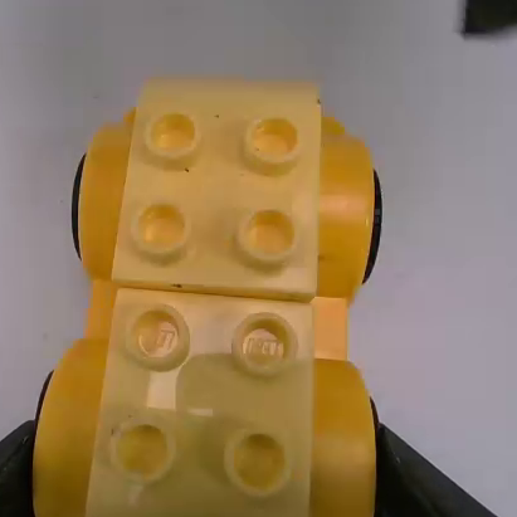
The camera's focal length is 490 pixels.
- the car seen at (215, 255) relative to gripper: 0.3 centimetres to the right, 4.2 centimetres up and 0.2 centimetres back.
